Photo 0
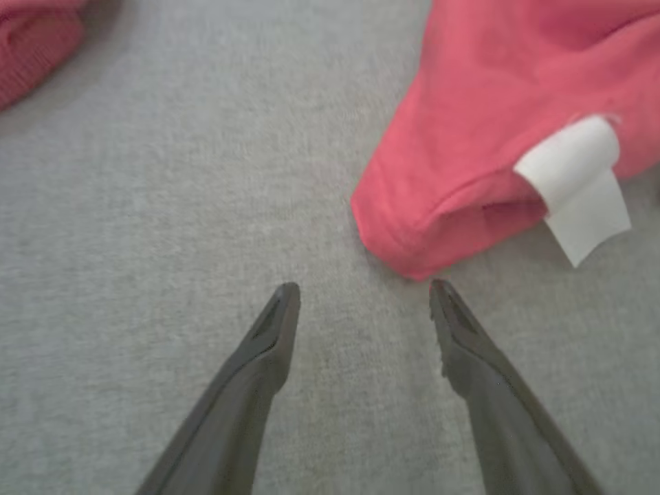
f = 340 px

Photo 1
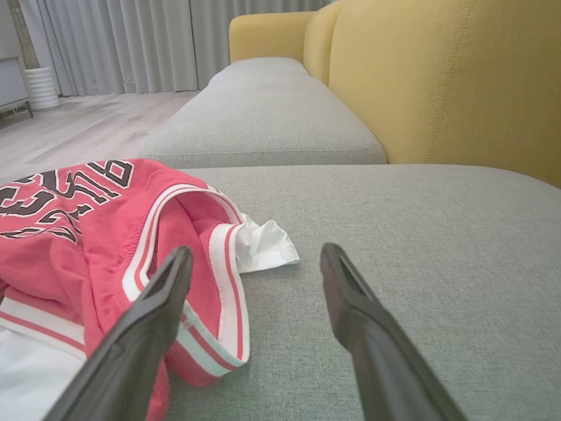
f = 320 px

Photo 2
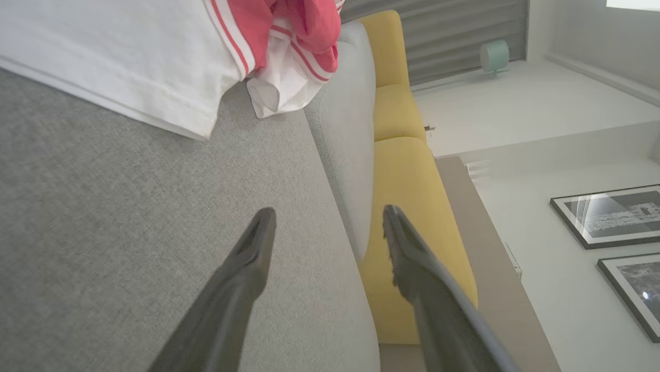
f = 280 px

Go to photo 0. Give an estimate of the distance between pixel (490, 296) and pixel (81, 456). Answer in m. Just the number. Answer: 0.143
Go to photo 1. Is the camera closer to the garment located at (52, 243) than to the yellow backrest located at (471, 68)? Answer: Yes
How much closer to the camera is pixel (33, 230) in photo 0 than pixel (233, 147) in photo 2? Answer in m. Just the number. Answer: 0.081
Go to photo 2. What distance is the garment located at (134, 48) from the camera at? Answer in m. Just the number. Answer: 0.130
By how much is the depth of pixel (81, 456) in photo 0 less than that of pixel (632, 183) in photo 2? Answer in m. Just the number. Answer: 1.614
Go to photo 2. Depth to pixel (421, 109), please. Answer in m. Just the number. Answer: 2.902
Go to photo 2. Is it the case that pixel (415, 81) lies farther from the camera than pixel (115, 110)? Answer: Yes
